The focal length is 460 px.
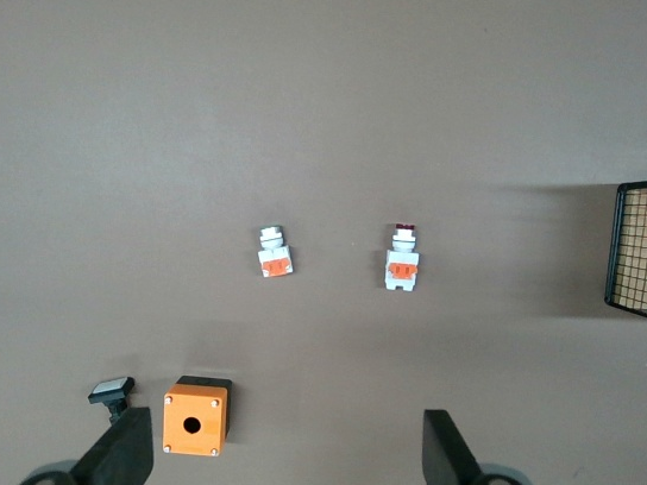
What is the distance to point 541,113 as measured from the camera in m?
0.592

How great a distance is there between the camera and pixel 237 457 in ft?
2.048

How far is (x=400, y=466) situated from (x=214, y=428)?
0.864ft

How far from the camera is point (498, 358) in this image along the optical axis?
0.615 m

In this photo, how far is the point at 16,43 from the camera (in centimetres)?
58.4

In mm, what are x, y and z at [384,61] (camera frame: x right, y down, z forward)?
(77, -227, 587)

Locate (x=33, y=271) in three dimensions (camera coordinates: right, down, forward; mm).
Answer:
(-387, 39, 604)

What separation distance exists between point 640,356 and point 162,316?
644 millimetres

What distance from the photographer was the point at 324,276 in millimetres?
607

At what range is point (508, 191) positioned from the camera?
59.9 cm

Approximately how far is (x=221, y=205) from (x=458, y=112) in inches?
12.77

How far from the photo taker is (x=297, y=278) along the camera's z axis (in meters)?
0.607

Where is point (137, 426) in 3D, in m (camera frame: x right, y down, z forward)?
(-0.056, 0.055, 0.135)

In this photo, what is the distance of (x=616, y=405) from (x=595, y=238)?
23.3cm

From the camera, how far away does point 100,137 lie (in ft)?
1.943

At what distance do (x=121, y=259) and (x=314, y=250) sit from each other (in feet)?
0.838

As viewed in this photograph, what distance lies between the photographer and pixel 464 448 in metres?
0.123

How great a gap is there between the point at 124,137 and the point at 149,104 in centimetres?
5.4
